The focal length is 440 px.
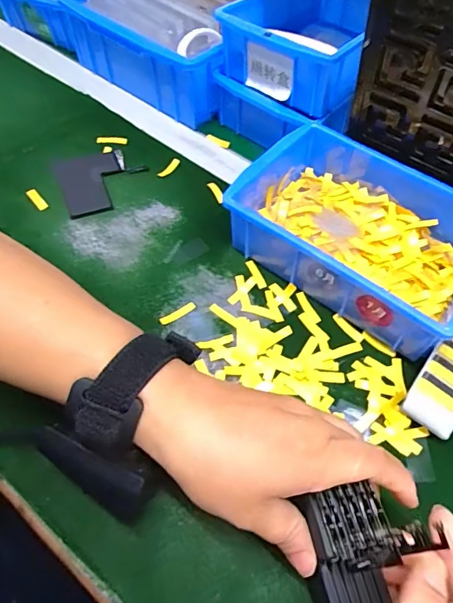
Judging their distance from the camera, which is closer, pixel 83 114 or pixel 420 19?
pixel 420 19

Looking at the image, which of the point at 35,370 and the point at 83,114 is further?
the point at 83,114

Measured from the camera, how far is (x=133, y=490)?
241 millimetres

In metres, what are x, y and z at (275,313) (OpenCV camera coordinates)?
(0.040, 0.009, 0.354)

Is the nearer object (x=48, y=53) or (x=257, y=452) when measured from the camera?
(x=257, y=452)

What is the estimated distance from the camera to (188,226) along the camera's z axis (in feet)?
1.333

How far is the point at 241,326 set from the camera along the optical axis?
0.346 m

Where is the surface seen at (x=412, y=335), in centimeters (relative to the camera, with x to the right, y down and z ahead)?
(14.0, 2.5, 32.6)

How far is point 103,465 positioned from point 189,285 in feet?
0.531

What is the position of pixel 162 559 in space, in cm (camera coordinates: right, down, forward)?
(-3.6, 14.7, 26.8)

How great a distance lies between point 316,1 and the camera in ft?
1.566

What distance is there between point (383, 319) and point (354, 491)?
0.132 meters

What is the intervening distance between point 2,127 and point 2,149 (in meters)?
0.042

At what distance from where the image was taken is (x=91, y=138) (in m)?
0.463

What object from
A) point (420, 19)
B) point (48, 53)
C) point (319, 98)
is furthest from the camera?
point (48, 53)

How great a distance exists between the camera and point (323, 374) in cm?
32.5

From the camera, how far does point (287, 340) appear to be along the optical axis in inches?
13.43

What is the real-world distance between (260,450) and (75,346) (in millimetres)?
102

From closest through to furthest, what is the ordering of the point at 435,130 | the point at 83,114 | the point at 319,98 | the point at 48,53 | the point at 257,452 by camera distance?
the point at 257,452 < the point at 435,130 < the point at 319,98 < the point at 83,114 < the point at 48,53

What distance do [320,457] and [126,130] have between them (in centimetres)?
39.8

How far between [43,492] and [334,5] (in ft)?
1.827

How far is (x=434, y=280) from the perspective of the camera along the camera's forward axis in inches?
13.76

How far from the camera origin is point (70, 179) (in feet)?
1.402
